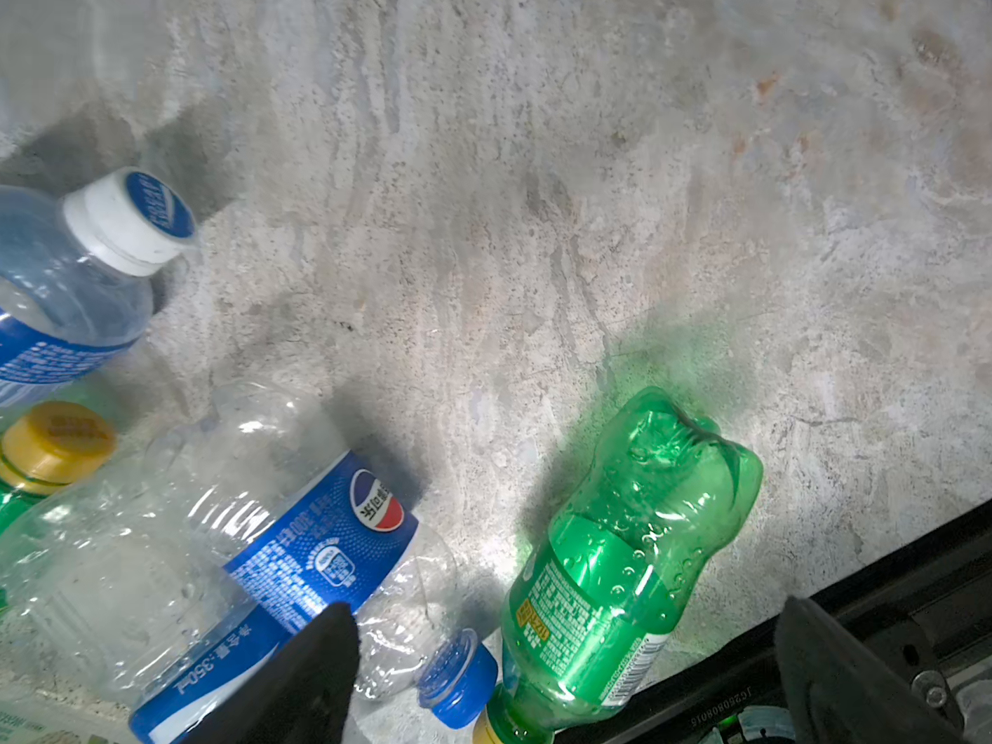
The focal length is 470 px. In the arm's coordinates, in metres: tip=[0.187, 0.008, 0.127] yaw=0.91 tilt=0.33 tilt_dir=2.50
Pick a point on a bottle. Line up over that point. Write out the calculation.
Bottle: at (657, 508)
Where the gripper would land: (561, 434)
Gap right in the picture ≈ 0.033 m
Gap up in the picture ≈ -0.008 m
Picture right, in the arm's axes = (cos(yaw), sin(yaw)) = (cos(0.91), sin(0.91)) = (0.614, 0.790)
Picture up, in the arm's axes = (-sin(yaw), cos(yaw)) = (-0.790, 0.614)
Move = gap right × picture right + gap up × picture up = 0.033 × (0.614, 0.790) + (-0.008) × (-0.790, 0.614) = (0.027, 0.021) m
New position = tip + move = (0.187, 0.008) + (0.027, 0.021) = (0.214, 0.029) m
Length of the move = √(0.027² + 0.021²) = 0.034 m
Lined up before moving (within 0.02 m)? 0.034 ≥ 0.02, so no
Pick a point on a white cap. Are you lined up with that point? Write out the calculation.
White cap: at (129, 219)
Where the gripper would land: (561, 434)
Gap right in the picture ≈ -0.145 m
Gap up in the picture ≈ 0.084 m
Picture right, in the arm's axes = (cos(yaw), sin(yaw)) = (cos(0.91), sin(0.91)) = (0.614, 0.790)
Picture up, in the arm's axes = (-sin(yaw), cos(yaw)) = (-0.790, 0.614)
Move = gap right × picture right + gap up × picture up = -0.145 × (0.614, 0.790) + 0.084 × (-0.790, 0.614) = (-0.155, -0.063) m
New position = tip + move = (0.187, 0.008) + (-0.155, -0.063) = (0.032, -0.055) m
Length of the move = √((-0.155)² + (-0.063)²) = 0.167 m
Lined up (within 0.02 m)? 0.167 ≥ 0.02, so no
